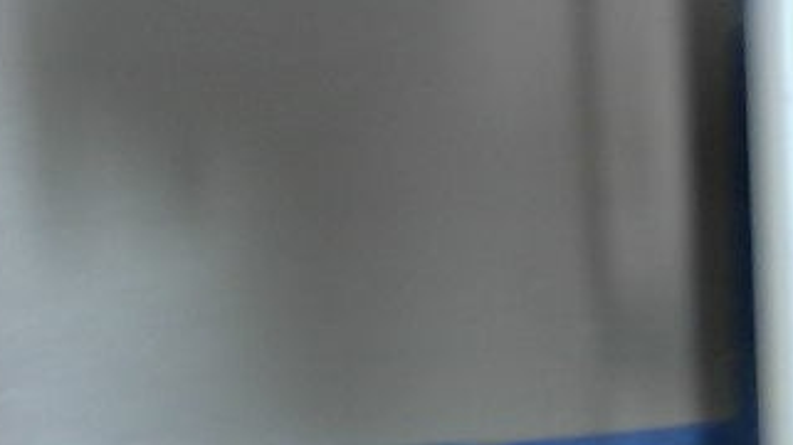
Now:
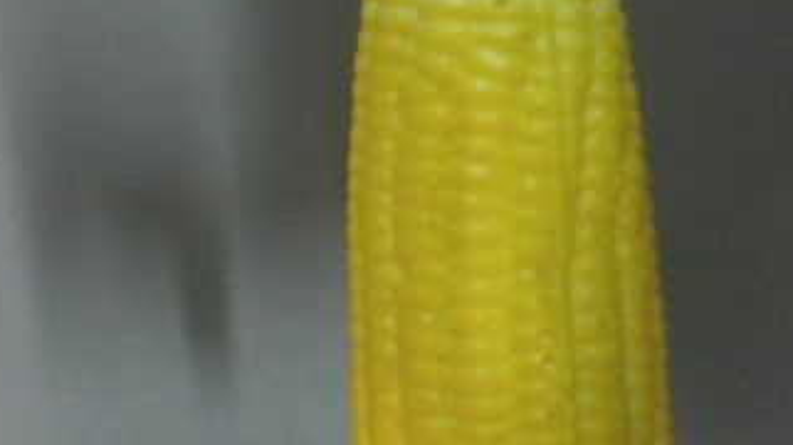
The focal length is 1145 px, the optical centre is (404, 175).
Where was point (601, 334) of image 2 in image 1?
out of view
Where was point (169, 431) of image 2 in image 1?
out of view
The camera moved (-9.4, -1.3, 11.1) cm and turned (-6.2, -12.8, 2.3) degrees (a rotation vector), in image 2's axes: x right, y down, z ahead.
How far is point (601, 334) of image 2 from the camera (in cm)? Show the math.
Same point in image 1: out of view, so can't triangulate
Estimated depth ≈ 16.2 cm
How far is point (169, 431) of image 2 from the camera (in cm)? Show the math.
Same point in image 1: out of view, so can't triangulate
Estimated depth ≈ 21.5 cm
